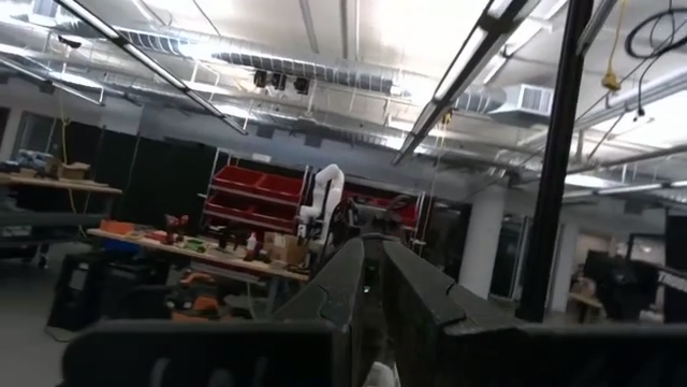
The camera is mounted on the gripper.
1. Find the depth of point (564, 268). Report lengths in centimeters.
Around 479.7 centimeters.
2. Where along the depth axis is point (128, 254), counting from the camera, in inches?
Somewhere near 116.4 inches.
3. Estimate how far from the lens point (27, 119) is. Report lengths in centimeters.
Depth: 425.4 centimeters.
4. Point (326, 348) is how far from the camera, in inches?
Maybe 1.4 inches.
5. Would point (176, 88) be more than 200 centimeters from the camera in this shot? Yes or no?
Yes
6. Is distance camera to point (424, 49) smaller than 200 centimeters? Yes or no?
No
